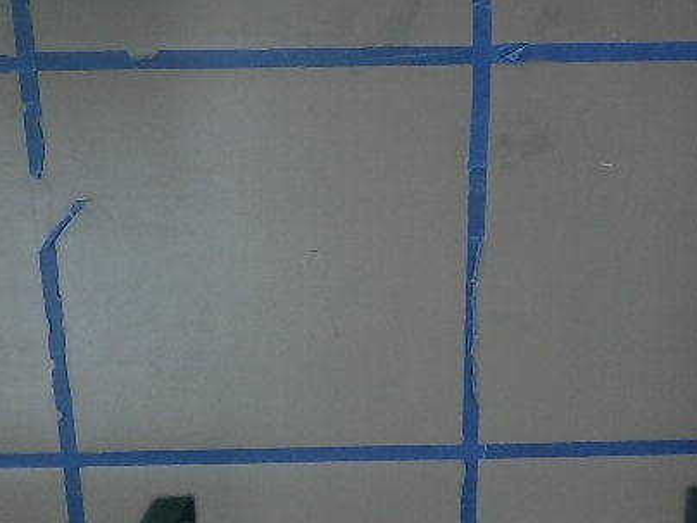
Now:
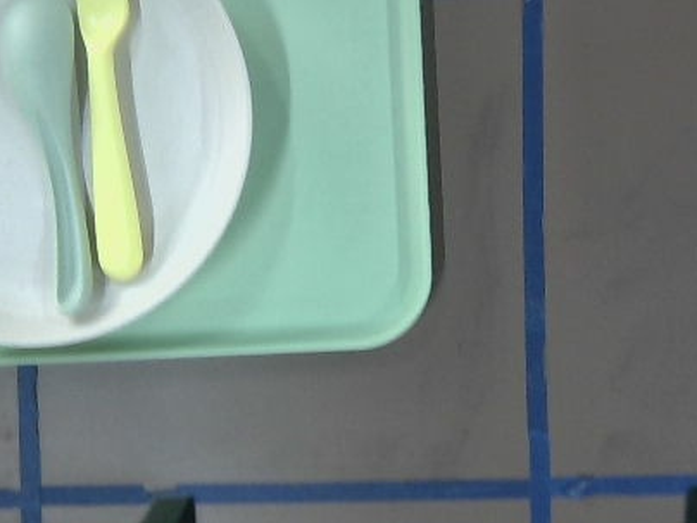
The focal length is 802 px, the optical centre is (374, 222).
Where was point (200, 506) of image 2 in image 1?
[180, 71]
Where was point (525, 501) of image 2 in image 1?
[468, 66]
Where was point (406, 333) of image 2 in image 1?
out of view
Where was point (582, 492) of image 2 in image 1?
[518, 56]
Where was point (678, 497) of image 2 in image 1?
[604, 64]
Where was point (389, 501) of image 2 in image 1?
[348, 66]
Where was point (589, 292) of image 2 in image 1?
out of view
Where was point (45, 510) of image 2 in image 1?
[41, 73]
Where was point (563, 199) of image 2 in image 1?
out of view
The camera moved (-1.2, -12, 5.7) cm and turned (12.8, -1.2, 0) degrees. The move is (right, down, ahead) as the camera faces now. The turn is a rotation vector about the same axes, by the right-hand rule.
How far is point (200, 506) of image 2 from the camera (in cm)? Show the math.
Match in image 1: (180, 71)
Lens distortion: small
With the camera's turn undone = (180, 71) rotated by (-12.8, 1.2, 0) degrees = (201, 252)
Disparity in y = 252 − 506 = -254 px
Pixels from centre = 252 − 222 = 30 px
Depth = (focal length × move down − pixels from centre × move ahead) / disparity = (802 × (-12) − 30 × 5.7) / (-254) = (-9624 − 171) / (-254) = -9795 / (-254) = 38.6 cm
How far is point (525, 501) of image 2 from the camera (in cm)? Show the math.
Match in image 1: (468, 66)
Lens distortion: small
With the camera's turn undone = (468, 66) rotated by (-12.8, 1.2, 0) degrees = (483, 247)
Disparity in y = 247 − 501 = -254 px
Pixels from centre = 247 − 222 = 25 px
Depth = (focal length × move down − pixels from centre × move ahead) / disparity = (802 × (-12) − 25 × 5.7) / (-254) = (-9624 − 142.5) / (-254) = -9766.5 / (-254) = 38.5 cm
